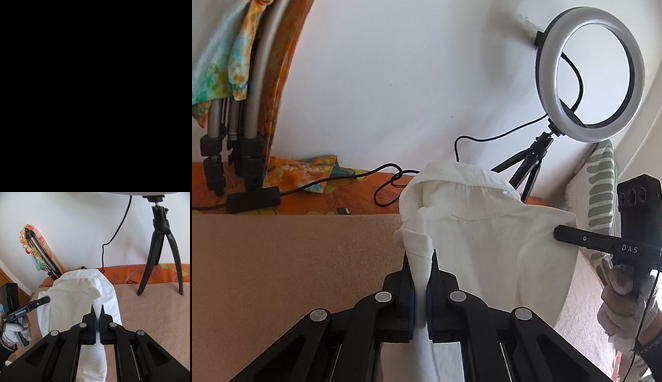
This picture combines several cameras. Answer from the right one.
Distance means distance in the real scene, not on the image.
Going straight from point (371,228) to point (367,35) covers 8.7 inches.
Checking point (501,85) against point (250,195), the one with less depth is point (250,195).
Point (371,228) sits 9.2 inches from the camera.
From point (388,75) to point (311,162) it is 5.9 inches.
